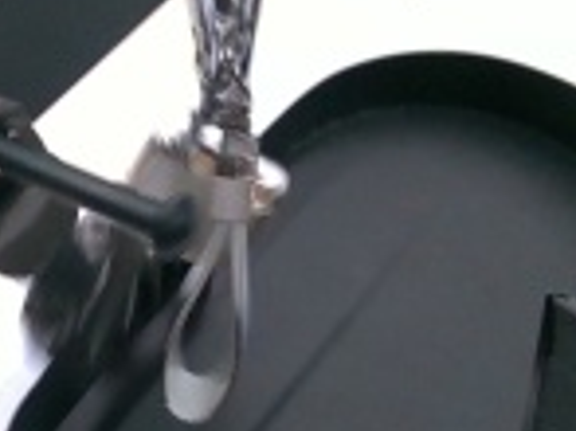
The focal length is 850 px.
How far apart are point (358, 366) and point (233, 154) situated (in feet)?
0.44

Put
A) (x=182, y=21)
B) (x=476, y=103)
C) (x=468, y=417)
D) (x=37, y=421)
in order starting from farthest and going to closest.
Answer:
1. (x=182, y=21)
2. (x=476, y=103)
3. (x=468, y=417)
4. (x=37, y=421)

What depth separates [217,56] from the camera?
178 millimetres

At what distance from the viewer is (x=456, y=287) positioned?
33.2 centimetres

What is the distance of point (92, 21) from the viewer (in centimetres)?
13.8

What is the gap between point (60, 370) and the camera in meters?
0.26

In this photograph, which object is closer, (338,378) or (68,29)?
(68,29)

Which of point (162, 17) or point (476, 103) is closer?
point (476, 103)

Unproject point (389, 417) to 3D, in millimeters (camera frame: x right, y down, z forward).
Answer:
(33, 68, 295)

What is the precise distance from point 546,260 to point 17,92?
0.849 ft

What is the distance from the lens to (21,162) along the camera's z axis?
0.12 metres

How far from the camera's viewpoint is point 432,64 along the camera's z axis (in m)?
0.37

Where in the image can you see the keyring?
[217, 182]

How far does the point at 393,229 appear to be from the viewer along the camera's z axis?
34.7cm

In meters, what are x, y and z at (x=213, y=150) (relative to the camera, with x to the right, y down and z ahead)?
(-0.017, -0.015, 0.195)

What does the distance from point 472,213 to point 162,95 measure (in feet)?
0.48

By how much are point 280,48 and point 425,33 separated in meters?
0.07

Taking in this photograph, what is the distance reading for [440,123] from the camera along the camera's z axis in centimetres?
38.4
